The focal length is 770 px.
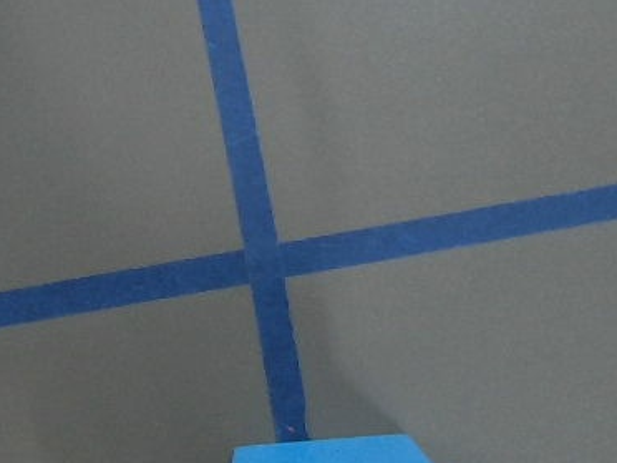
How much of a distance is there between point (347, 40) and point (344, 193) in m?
0.045

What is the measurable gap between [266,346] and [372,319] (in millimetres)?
31

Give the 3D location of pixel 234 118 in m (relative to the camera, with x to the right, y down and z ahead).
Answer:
(-0.021, -0.033, 0.220)

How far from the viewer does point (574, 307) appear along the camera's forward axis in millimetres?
222

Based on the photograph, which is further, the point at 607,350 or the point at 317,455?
the point at 607,350

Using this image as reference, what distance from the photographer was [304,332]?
0.219 metres

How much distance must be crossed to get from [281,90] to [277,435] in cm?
9.8

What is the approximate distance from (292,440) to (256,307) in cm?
3.8

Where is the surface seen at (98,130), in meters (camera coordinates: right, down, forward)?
(-0.061, -0.029, 0.219)

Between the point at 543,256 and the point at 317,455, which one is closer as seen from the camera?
the point at 317,455

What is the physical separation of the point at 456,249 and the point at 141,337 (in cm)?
9.3

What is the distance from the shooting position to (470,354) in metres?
0.221

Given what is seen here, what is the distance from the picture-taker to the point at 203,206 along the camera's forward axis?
21.9cm

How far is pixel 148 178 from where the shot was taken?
21.9cm

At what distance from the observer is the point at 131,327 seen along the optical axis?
21.8cm

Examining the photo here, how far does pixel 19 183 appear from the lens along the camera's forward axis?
21.8 cm

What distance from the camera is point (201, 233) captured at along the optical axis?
0.719ft

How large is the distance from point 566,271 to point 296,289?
7.7 centimetres

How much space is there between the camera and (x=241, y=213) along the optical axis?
0.220 metres

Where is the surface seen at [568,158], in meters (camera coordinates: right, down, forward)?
(0.074, -0.021, 0.223)

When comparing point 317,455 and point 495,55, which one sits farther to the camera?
point 495,55
